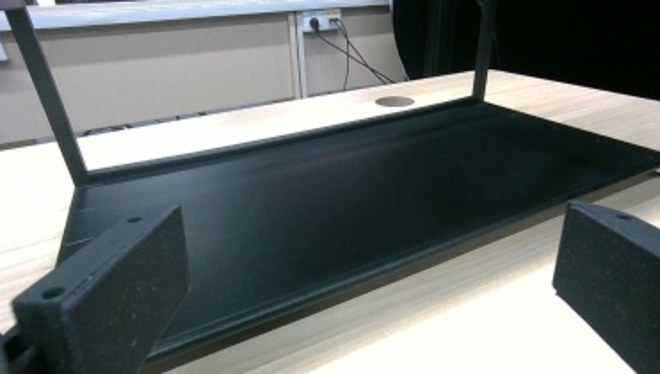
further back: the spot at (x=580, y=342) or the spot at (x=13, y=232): the spot at (x=13, y=232)
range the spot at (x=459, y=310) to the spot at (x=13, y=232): 0.331 m
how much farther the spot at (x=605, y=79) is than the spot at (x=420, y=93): 0.401 m
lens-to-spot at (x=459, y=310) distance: 0.209 m
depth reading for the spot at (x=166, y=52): 1.380 m
